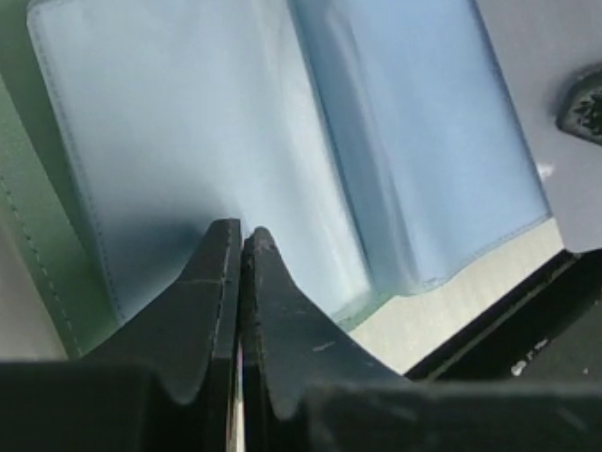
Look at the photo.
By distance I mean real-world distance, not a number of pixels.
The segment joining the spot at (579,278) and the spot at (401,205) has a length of 97 mm.
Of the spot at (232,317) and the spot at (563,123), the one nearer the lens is the spot at (232,317).
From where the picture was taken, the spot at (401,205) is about 167 mm away.
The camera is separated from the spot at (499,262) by 211 mm.
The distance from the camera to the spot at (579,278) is 235 mm.
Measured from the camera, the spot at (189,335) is 88 mm away.
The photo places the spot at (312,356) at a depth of 82 mm.
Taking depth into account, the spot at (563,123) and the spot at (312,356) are 115 mm apart.
